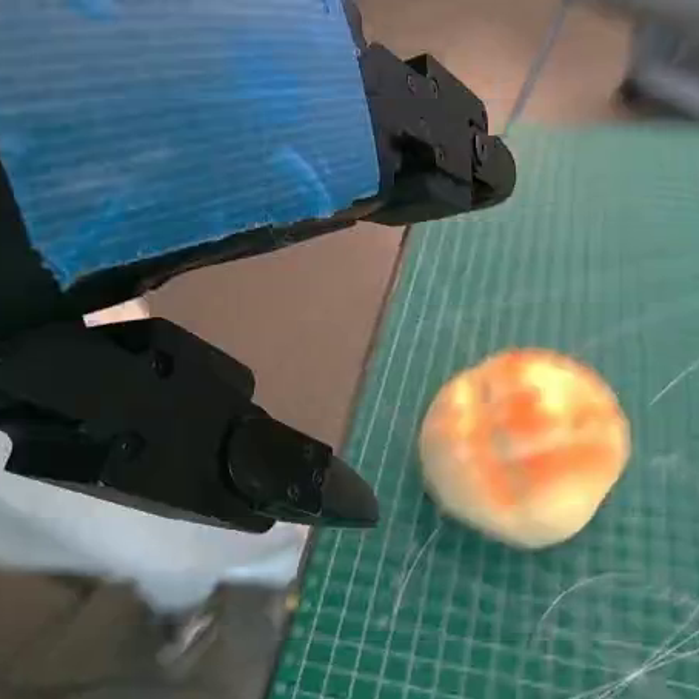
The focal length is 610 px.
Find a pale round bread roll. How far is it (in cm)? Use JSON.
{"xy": [524, 434], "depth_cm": 21.6}
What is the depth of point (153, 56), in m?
0.056
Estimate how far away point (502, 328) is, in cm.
30.9
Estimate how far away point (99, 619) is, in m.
0.241
